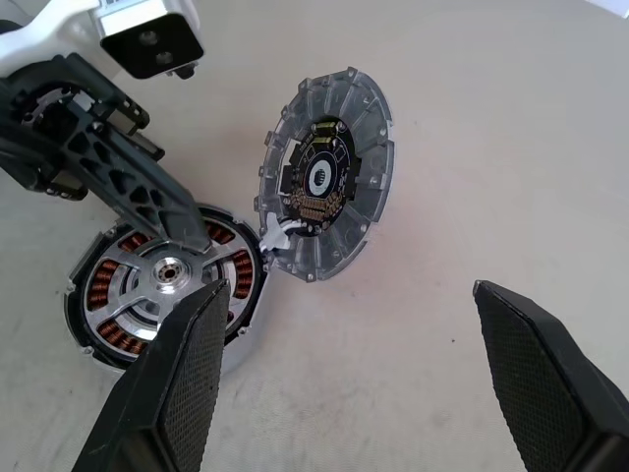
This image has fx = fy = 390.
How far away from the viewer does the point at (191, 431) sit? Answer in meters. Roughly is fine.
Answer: I'd say 0.07 m.
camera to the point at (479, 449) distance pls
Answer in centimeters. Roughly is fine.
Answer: Looks like 12 cm.
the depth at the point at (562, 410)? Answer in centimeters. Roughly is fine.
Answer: About 6 cm from the camera.
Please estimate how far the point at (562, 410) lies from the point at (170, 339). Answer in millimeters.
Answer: ~65 mm
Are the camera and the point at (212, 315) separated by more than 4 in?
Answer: no
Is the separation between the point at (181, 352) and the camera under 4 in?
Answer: yes
